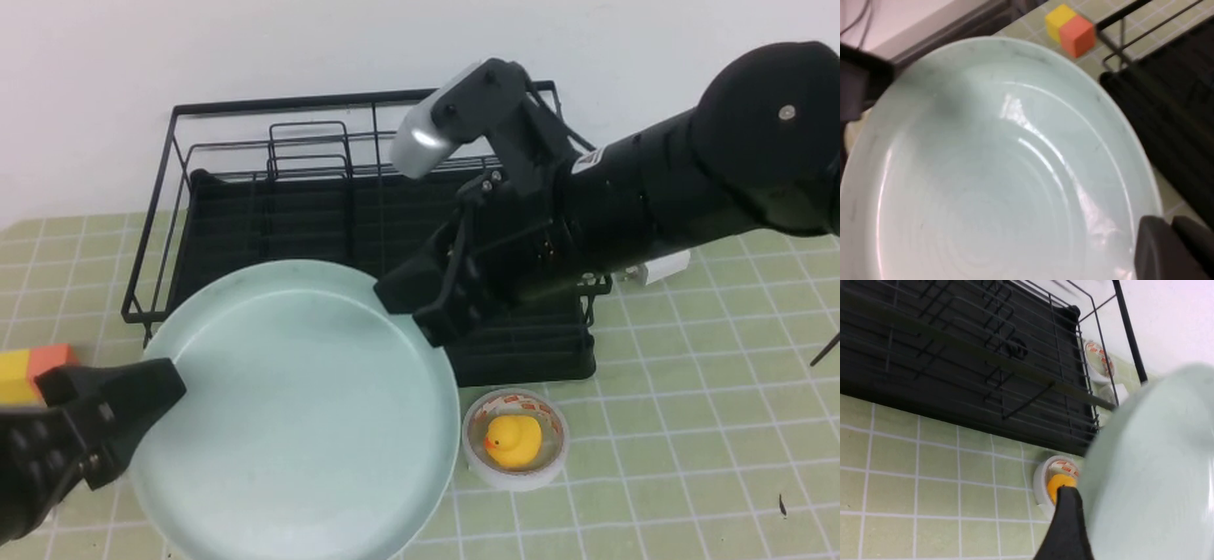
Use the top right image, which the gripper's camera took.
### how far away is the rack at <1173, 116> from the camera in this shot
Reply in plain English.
Roughly 38.9 centimeters.

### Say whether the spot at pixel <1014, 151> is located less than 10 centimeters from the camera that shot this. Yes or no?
No

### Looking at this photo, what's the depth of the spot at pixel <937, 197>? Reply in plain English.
Roughly 19.6 centimeters from the viewpoint.

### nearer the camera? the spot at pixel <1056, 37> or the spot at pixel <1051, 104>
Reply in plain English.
It's the spot at pixel <1051, 104>.

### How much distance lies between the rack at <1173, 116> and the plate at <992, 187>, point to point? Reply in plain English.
Somewhere around 27.8 centimeters.

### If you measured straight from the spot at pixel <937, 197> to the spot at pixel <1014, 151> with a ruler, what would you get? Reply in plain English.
The distance is about 5.2 centimeters.

